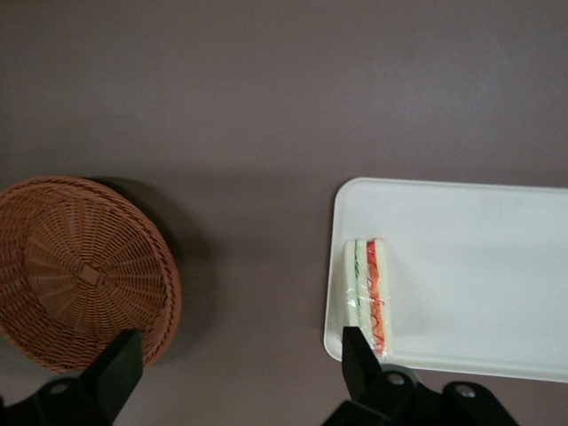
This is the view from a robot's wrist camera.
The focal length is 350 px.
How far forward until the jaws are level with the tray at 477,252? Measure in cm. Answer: For the fingertips to be even with the tray at 477,252, the arm must advance 28 cm.
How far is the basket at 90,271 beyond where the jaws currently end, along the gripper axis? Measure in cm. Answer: Measured along the approach axis, the fingertips are short of the basket at 90,271 by 31 cm.
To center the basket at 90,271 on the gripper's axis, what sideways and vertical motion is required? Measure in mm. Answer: In the tool frame, pointing the fingers straight at the basket at 90,271 calls for a shift of 264 mm to the left and 76 mm down.
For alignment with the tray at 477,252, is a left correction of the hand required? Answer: nope
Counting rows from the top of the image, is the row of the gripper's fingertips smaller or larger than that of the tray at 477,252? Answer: The row number is larger for the gripper's fingertips.
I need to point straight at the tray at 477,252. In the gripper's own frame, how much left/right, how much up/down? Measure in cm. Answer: The sideways and vertical offset from the gripper's axis to the tray at 477,252 is 26 cm to the right and 4 cm down.
